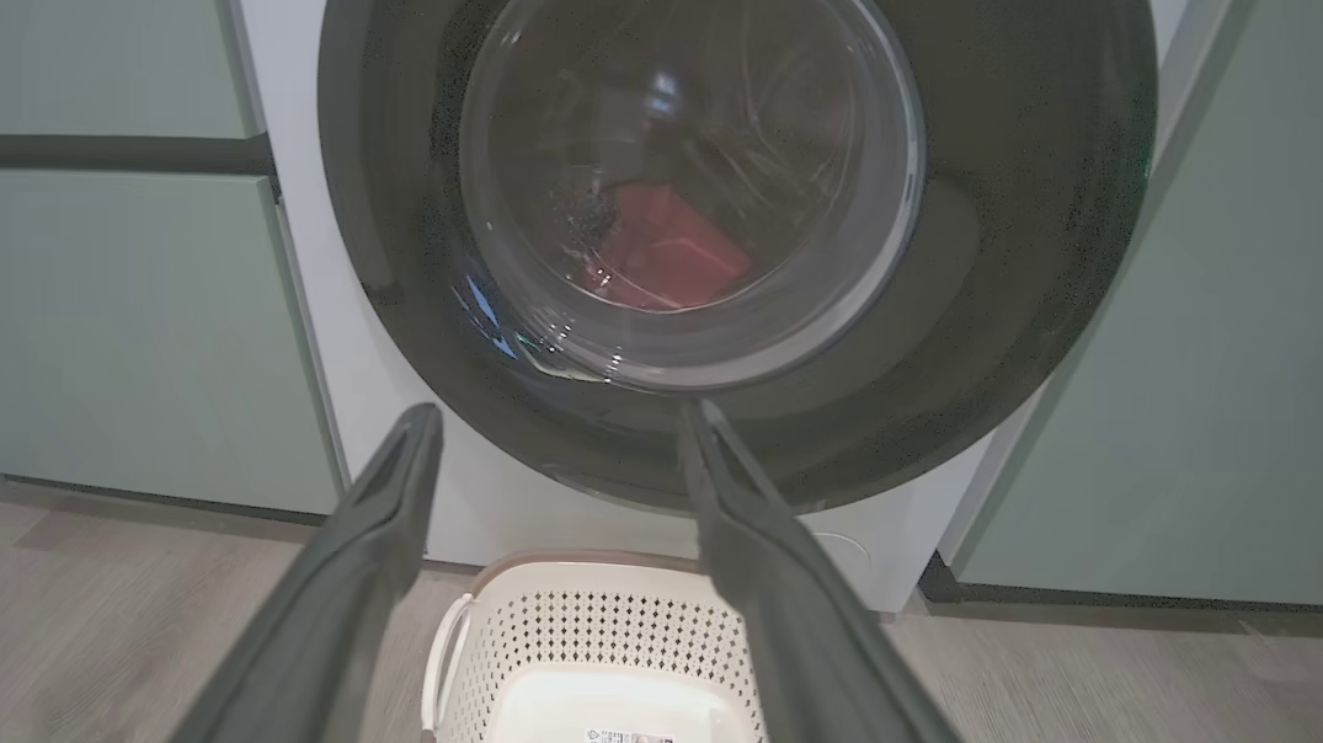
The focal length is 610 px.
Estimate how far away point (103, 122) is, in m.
0.454
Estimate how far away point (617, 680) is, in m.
0.595
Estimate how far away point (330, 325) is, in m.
0.533
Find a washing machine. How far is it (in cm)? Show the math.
Position in the image: (704, 159)
Endpoints: (295, 265), (1116, 265)
Apparent size = 1116 − 295 = 821 px
Actual size ≈ 54.8 cm
Depth = focal length × actual size / apparent size = 610 × 54.8 / 821 = 40.7 cm
